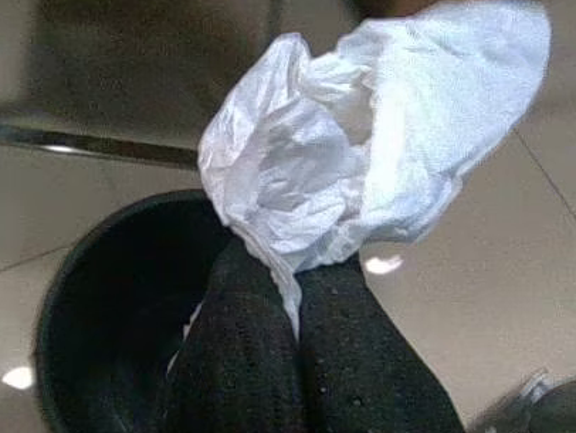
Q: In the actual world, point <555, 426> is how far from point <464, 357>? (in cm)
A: 36 centimetres.
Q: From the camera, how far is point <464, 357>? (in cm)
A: 71 centimetres.
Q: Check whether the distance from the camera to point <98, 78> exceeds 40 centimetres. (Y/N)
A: Y.
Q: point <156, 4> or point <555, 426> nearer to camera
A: Point <555, 426>.
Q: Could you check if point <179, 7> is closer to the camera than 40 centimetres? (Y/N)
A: N.
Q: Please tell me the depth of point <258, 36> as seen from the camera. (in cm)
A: 83 centimetres.
